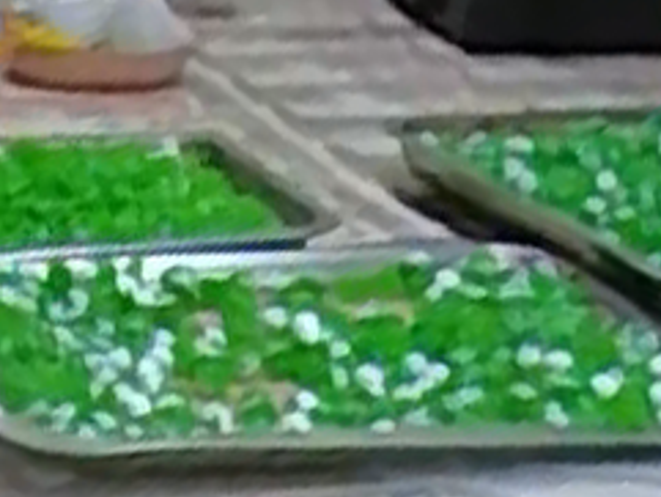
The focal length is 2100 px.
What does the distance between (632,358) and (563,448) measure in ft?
0.265

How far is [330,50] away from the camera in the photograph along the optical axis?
1.808 m

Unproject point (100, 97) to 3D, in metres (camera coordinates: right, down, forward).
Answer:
(-0.169, -0.111, 1.534)

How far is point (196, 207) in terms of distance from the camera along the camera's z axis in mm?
1162

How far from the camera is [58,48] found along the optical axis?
155.6cm

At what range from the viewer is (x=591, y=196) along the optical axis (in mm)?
1135

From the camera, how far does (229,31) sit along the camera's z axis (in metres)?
1.807

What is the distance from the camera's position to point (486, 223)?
122.8 cm

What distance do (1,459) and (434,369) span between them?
0.217 meters

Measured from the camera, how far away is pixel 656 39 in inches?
70.62

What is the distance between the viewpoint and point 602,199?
1.132 m

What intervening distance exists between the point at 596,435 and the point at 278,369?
154 mm

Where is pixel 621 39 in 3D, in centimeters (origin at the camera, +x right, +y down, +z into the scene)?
(24.3, -17.6, 179.9)

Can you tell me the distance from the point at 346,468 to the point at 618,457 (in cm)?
11.2

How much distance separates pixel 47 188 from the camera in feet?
3.755

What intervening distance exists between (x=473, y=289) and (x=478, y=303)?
0.034 meters

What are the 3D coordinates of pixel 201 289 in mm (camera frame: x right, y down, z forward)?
(-66, 21, 1072)

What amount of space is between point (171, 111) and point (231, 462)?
2.347 feet
